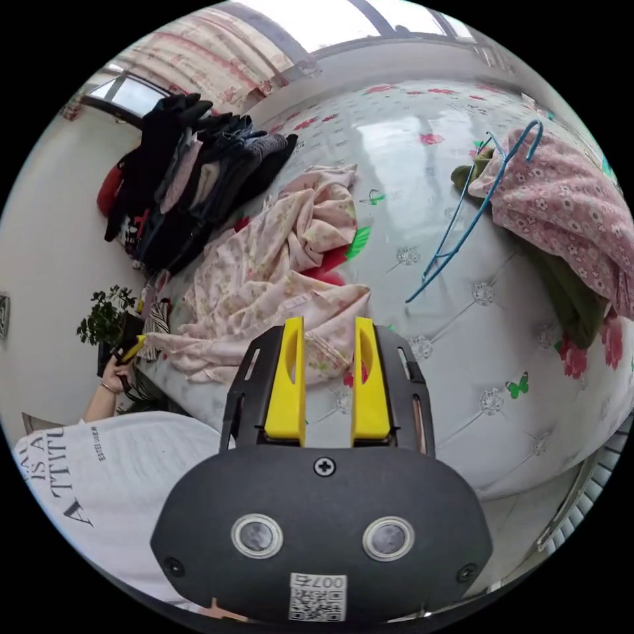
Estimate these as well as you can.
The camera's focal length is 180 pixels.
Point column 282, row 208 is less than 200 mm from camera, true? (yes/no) no
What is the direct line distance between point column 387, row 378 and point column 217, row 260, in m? About 0.543 m apart.
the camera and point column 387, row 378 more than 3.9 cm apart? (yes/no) yes
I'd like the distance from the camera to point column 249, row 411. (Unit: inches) Estimated at 2.5 in.
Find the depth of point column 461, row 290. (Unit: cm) 19.7 cm from the camera.
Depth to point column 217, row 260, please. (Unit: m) It's roughly 0.469 m from the lens.
